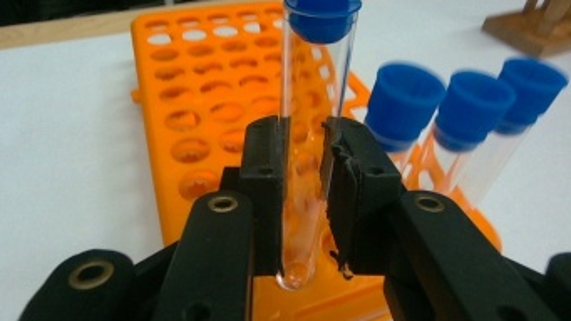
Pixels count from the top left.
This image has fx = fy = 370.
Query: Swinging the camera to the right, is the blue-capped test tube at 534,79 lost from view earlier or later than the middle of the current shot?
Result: later
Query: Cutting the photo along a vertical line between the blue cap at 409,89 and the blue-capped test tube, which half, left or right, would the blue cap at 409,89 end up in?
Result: left
